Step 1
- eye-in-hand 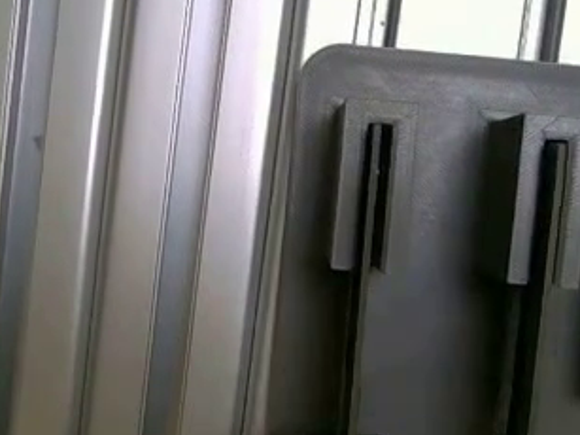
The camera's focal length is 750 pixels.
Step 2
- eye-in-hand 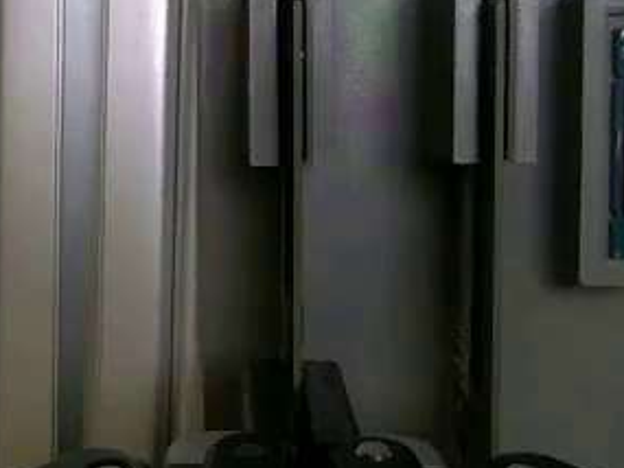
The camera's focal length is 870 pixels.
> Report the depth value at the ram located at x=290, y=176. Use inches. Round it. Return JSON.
{"estimate_in": 6}
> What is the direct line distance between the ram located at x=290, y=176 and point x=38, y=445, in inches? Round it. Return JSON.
{"estimate_in": 3}
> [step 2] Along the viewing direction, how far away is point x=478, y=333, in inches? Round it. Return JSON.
{"estimate_in": 7}
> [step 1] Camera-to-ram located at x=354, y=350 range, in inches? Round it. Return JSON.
{"estimate_in": 6}
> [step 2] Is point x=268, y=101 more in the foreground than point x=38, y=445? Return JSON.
{"estimate": true}
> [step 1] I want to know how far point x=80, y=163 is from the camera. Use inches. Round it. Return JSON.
{"estimate_in": 7}
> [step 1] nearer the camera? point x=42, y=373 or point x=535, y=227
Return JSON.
{"estimate": "point x=535, y=227"}
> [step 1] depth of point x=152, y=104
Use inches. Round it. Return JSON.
{"estimate_in": 7}
